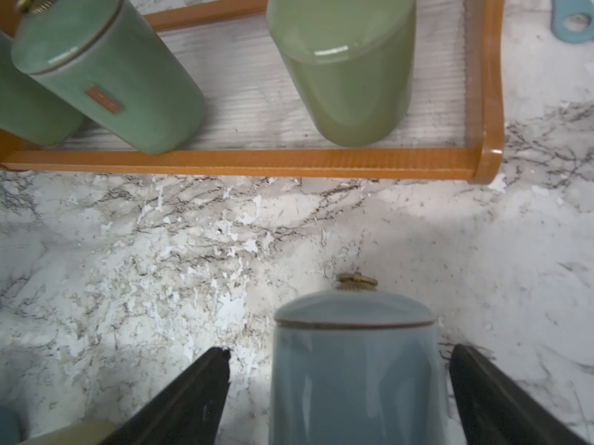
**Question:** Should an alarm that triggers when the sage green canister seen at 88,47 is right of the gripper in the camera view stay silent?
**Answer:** yes

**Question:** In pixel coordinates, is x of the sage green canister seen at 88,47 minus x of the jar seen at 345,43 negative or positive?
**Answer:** negative

